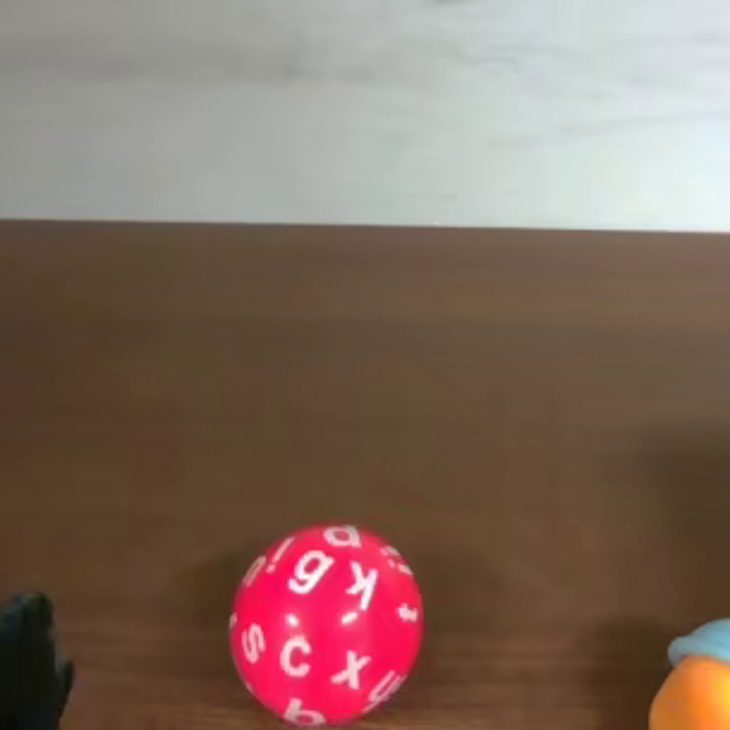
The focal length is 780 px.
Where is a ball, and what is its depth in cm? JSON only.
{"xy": [329, 601], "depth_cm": 23.9}
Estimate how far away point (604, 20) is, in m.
0.54
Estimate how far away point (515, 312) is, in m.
0.51
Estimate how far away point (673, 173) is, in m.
0.59
